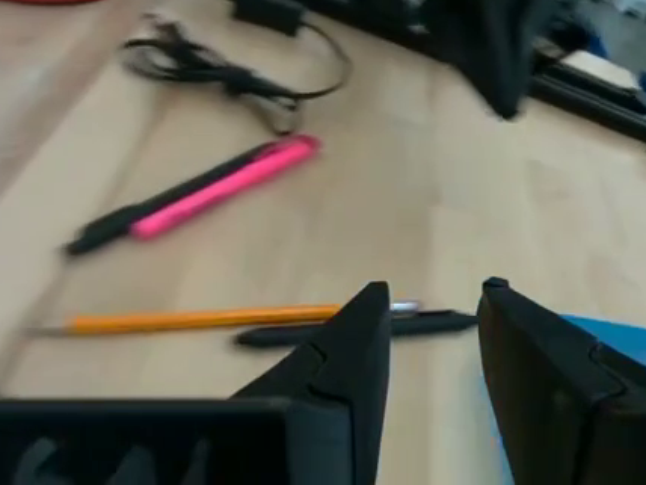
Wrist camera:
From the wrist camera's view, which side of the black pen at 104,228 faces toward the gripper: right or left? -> right
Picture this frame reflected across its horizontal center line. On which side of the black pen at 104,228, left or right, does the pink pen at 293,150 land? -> right
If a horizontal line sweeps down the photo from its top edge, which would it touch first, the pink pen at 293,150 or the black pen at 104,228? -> the pink pen
